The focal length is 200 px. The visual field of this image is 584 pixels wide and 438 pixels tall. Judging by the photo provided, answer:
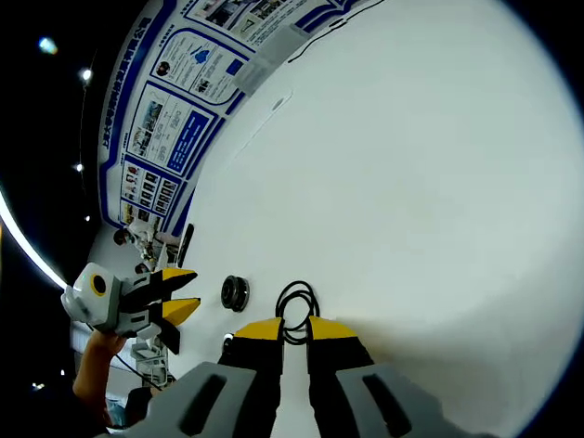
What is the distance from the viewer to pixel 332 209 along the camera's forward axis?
0.536ft

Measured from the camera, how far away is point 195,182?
102.58 inches

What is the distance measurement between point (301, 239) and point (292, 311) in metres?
0.065

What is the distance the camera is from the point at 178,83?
1.473 metres

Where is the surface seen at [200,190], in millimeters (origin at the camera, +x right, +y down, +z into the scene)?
(-403, -127, 793)

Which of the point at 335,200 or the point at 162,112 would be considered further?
the point at 162,112

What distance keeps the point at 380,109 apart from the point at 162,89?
2391mm

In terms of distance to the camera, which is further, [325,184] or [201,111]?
[201,111]

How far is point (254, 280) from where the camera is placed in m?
0.214

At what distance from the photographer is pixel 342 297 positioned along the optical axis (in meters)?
0.125

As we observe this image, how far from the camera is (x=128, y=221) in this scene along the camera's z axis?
293.6 centimetres

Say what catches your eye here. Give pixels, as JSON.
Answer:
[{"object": "rings", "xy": [296, 307]}]

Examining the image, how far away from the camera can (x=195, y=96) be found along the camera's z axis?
1.662 metres

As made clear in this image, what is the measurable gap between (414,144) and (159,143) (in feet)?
9.035

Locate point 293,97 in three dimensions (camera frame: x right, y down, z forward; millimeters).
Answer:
(3, -258, 361)

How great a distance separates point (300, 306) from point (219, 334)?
16.8 centimetres

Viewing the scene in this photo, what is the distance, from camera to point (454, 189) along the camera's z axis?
0.289ft

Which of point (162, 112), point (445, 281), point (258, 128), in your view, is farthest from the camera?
point (162, 112)
